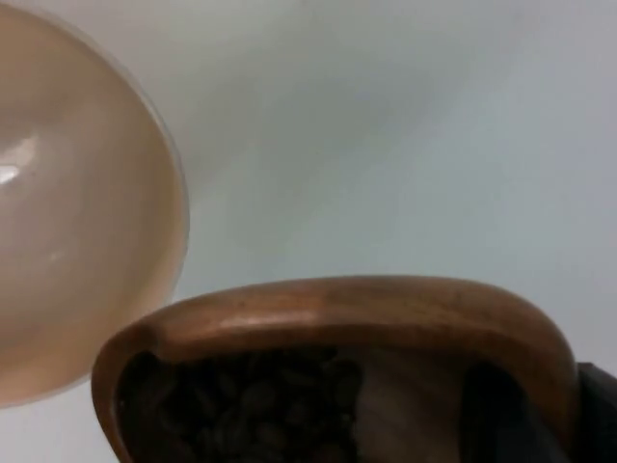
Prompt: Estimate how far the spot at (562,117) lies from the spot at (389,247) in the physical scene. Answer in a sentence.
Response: distance from the spot at (389,247) to the spot at (562,117) is roughly 156 millimetres

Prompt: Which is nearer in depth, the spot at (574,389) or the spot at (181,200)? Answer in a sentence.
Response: Looking at the spot at (574,389) and the spot at (181,200), the camera sits closer to the spot at (574,389).

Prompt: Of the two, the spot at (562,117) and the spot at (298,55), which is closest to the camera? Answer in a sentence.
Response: Comparing the spot at (562,117) with the spot at (298,55), the nearer to the camera is the spot at (298,55).

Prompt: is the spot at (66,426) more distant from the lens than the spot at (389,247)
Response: no

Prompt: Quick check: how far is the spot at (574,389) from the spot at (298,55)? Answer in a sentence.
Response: In the real scene, the spot at (574,389) and the spot at (298,55) are separated by 283 millimetres, point to point.

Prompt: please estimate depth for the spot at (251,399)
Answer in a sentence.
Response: The camera sees the spot at (251,399) at a depth of 133 millimetres.

